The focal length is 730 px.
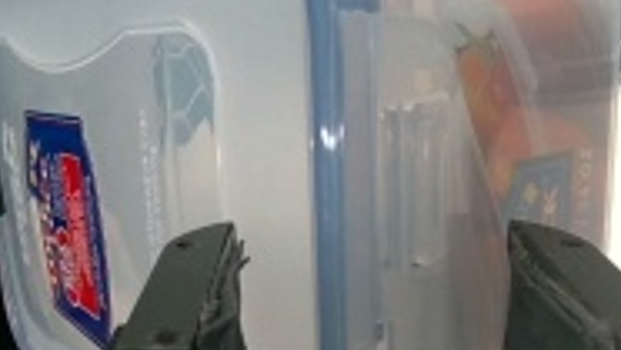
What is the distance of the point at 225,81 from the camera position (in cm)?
11.9

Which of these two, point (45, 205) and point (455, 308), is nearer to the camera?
point (455, 308)

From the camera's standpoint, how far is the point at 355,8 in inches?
3.42

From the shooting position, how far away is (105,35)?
6.98 inches

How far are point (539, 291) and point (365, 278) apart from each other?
0.02 m

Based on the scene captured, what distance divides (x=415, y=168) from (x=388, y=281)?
15mm

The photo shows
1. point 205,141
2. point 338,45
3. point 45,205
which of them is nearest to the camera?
point 338,45

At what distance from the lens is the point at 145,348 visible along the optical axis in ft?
0.23

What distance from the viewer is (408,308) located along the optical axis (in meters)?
0.09

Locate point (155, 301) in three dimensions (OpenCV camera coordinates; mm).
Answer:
(-17, 14, 80)

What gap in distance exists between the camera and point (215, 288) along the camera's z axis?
85 millimetres

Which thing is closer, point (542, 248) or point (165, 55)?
point (542, 248)

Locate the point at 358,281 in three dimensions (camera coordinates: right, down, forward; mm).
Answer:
(6, 13, 90)

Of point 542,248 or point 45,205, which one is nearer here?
point 542,248

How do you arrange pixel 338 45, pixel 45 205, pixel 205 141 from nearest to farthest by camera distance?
pixel 338 45 < pixel 205 141 < pixel 45 205

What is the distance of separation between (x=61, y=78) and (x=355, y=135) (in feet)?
0.46

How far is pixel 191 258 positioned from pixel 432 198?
0.03 m

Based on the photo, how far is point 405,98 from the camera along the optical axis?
3.57 inches

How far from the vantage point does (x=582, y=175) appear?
0.13 m

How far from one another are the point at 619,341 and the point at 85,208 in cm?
16.5

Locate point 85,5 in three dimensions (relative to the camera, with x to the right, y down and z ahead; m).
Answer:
(-0.056, -0.042, 0.184)

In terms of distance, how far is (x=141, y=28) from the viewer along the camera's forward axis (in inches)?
6.23
